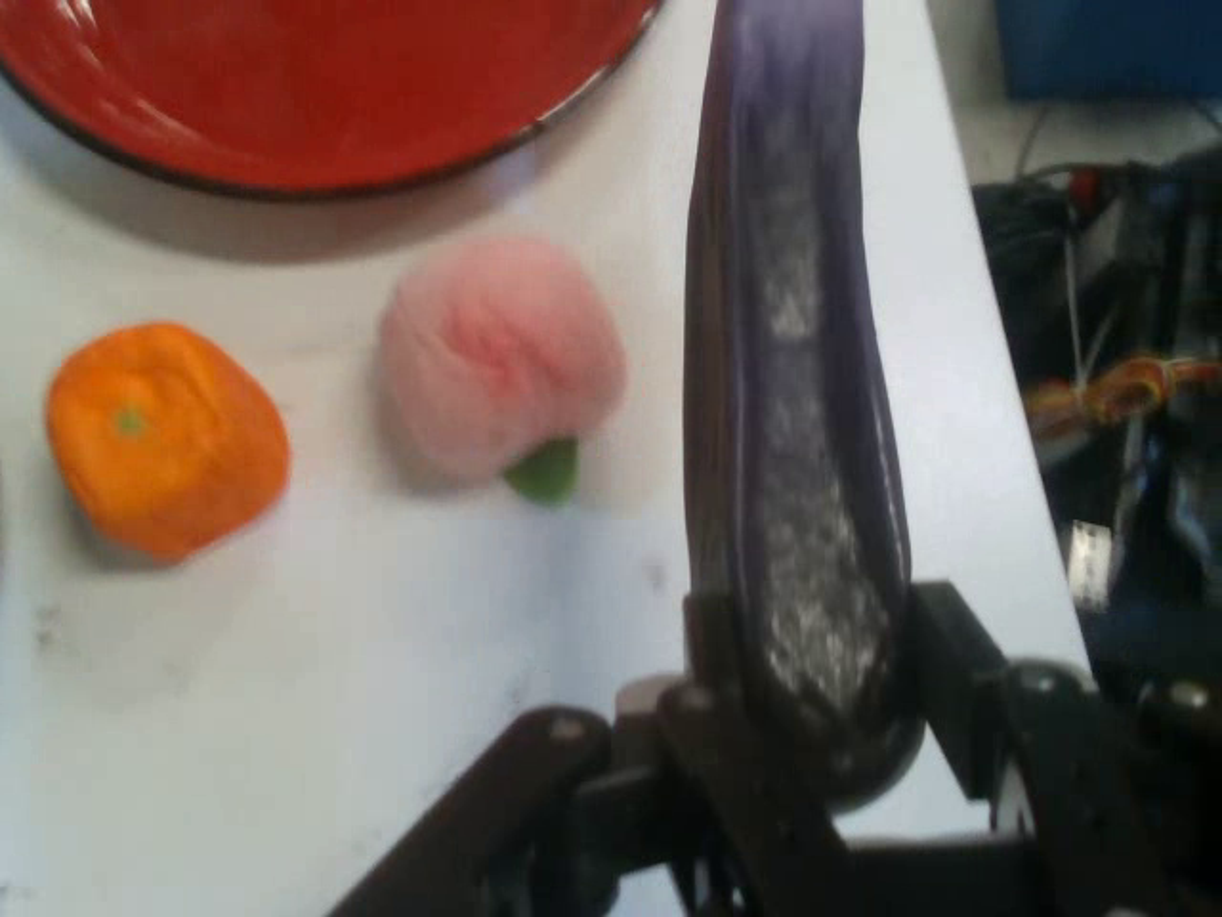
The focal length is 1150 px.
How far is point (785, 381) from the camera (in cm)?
18.6
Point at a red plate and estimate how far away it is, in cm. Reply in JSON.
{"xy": [289, 98], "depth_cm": 38.4}
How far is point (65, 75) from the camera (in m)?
0.36
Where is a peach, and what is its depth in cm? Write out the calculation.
Pixel: (501, 373)
Edge pixels: (387, 400), (603, 299)
Size in pixels = sqrt((603 - 387)**2 + (400 - 299)**2) = 238 px
Physical size ~ 6.7 cm
Depth = focal length * physical size / size in pixels = 1150 * 6.7 / 238 = 32.4 cm
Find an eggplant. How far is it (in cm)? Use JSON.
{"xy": [783, 423], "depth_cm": 18.4}
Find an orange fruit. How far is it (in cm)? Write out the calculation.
Pixel: (165, 436)
Edge pixels: (108, 335), (222, 538)
Size in pixels = sqrt((222 - 108)**2 + (538 - 335)**2) = 233 px
Physical size ~ 6.4 cm
Depth = focal length * physical size / size in pixels = 1150 * 6.4 / 233 = 31.6 cm
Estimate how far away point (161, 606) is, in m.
0.34
